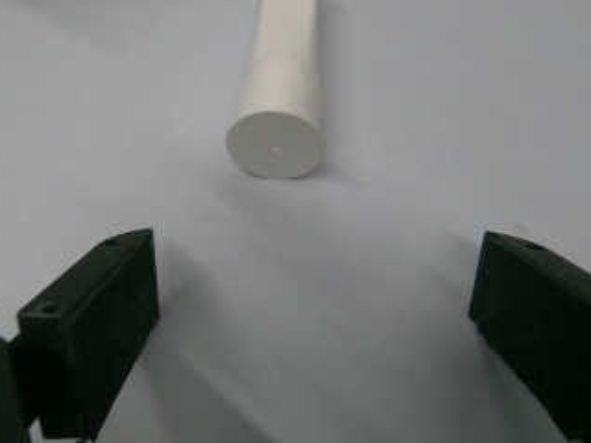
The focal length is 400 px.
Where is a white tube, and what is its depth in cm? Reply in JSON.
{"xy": [274, 137], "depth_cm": 10.4}
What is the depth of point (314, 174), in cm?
12.2
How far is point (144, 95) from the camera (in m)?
0.137
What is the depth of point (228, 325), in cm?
10.0
